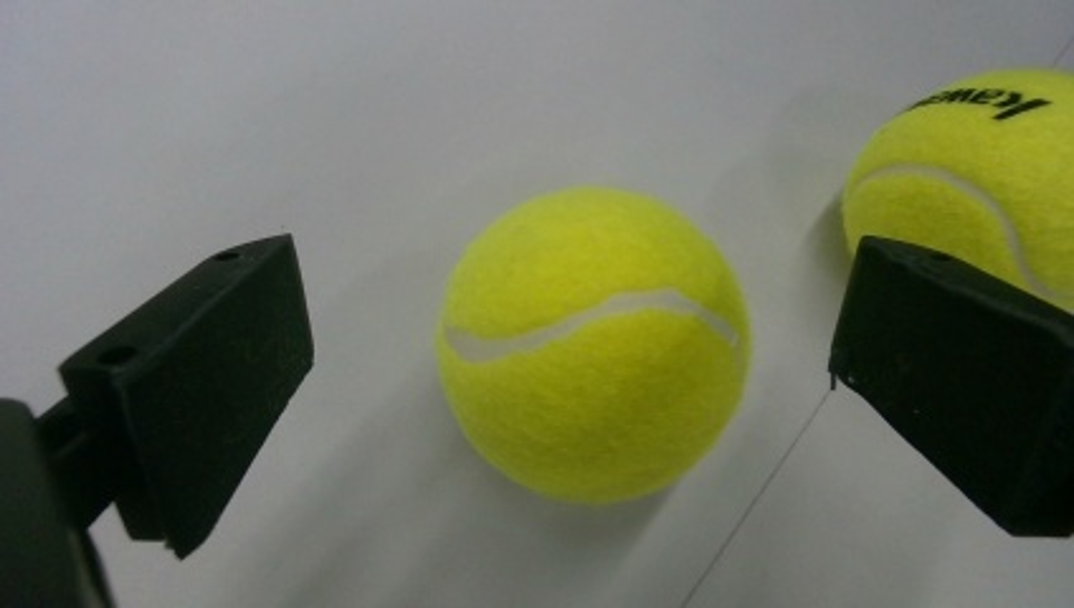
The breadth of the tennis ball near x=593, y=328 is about 6.0 cm.
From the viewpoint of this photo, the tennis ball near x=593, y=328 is 9.1 cm away.
